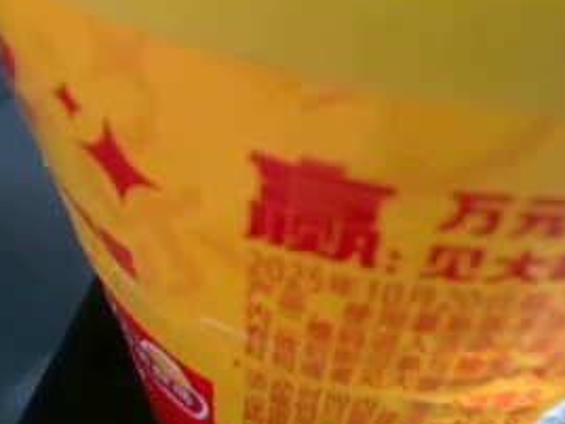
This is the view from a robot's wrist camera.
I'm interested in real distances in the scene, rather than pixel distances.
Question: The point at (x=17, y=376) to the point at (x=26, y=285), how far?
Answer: Straight line: 0.050 m.

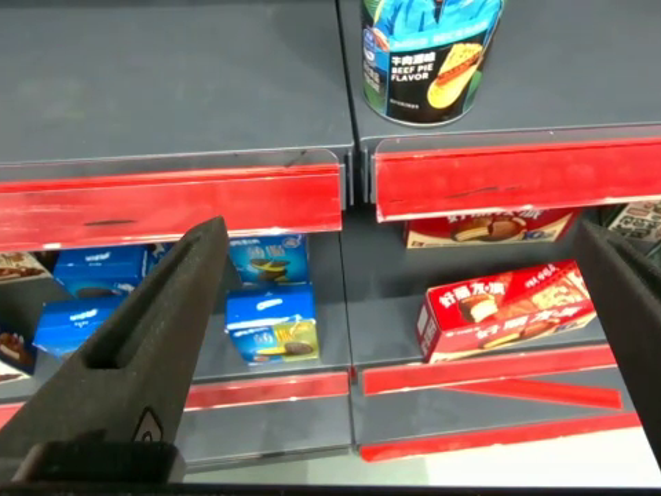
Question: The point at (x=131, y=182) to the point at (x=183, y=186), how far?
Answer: Straight line: 0.026 m.

